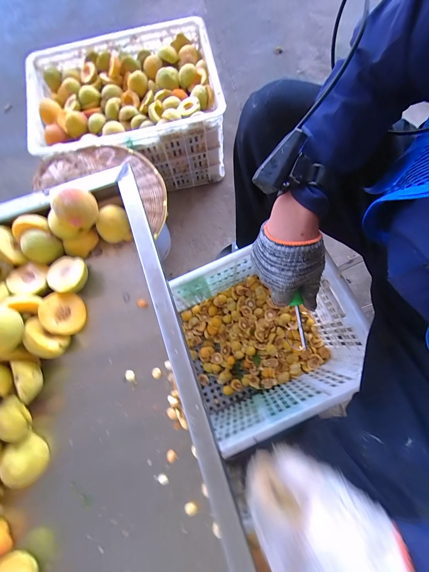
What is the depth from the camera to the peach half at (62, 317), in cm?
37.8
